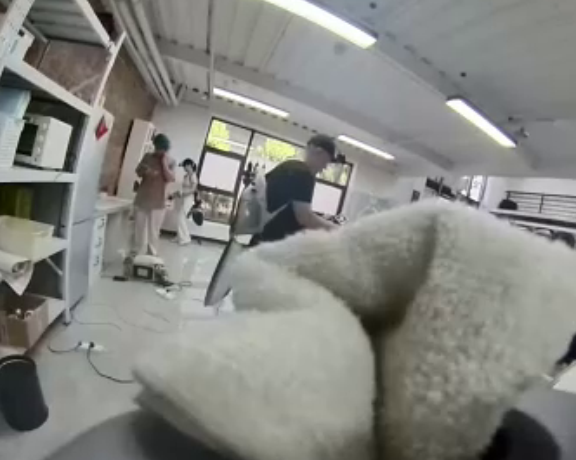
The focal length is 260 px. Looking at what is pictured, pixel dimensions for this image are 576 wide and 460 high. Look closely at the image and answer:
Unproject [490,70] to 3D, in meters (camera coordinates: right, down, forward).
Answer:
(1.836, -1.608, 1.797)

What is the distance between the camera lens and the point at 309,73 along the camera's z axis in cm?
325.9

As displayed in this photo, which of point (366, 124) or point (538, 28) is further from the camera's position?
point (366, 124)

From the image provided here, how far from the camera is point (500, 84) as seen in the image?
1900 millimetres

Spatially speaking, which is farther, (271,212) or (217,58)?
(217,58)

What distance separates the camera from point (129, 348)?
5.456 ft

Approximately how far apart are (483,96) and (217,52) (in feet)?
11.38

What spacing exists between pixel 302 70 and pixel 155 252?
3081mm

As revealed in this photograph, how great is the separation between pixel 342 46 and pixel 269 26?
80.4 cm

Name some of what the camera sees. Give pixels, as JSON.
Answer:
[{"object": "fluffy white cloth", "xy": [375, 334]}]

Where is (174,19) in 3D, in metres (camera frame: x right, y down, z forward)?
(-1.487, -2.429, 2.678)

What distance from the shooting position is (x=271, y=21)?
236.2cm

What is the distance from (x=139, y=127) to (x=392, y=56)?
12.776 feet

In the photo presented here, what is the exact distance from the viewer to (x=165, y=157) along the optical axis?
3.23 meters

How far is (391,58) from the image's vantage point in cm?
206.0

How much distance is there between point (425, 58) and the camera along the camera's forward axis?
2088 millimetres

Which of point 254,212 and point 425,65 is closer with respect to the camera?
point 254,212

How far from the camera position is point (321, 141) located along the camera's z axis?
1.64 meters
